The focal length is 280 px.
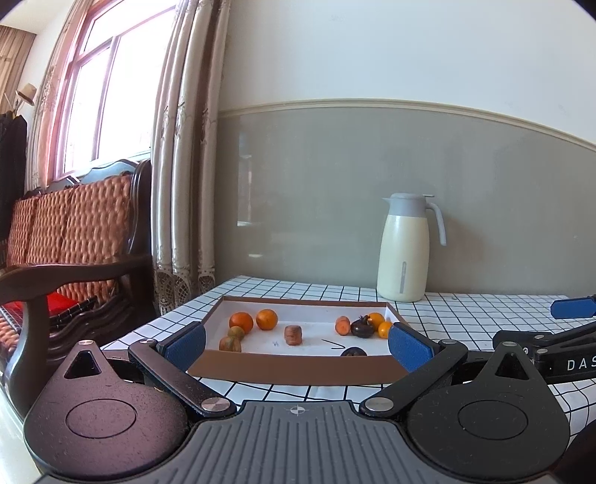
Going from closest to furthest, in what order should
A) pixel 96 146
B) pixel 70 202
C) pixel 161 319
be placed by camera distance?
pixel 161 319, pixel 70 202, pixel 96 146

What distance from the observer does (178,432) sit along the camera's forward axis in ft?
0.16

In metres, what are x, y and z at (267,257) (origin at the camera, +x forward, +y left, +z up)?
(0.879, 0.095, -0.001)

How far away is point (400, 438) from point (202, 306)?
0.60 metres

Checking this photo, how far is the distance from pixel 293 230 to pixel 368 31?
75.2 centimetres

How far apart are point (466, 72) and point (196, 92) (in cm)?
89.0

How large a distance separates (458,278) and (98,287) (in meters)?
1.19

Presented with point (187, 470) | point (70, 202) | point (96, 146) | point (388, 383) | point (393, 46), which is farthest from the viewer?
point (96, 146)

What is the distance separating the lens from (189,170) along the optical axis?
776mm

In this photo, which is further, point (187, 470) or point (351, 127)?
point (351, 127)

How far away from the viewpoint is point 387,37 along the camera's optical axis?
683 mm

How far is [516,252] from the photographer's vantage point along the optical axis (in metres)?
0.68

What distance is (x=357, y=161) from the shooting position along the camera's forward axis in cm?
77.2

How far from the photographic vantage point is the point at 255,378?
33.2 cm

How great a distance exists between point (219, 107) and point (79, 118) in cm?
141.1

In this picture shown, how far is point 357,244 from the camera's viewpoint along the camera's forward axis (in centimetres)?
80.5

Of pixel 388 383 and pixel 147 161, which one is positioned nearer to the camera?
pixel 388 383

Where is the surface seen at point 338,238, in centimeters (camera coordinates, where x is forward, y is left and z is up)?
(81.7, -12.1, 5.5)

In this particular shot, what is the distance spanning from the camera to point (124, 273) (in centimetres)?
73.3

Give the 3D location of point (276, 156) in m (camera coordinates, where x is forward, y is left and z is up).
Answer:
(0.829, 0.066, 0.313)

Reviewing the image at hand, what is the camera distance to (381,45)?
2.278 ft

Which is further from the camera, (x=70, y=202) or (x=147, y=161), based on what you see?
(x=70, y=202)

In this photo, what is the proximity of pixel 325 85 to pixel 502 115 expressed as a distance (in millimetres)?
593
